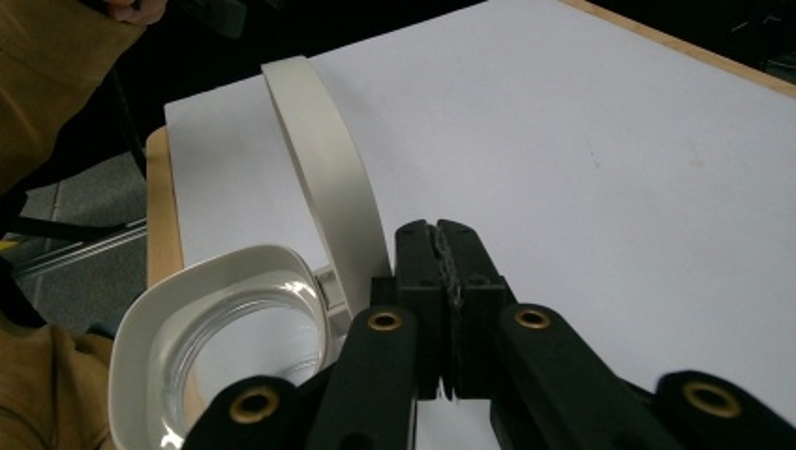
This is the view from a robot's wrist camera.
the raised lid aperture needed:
14mm
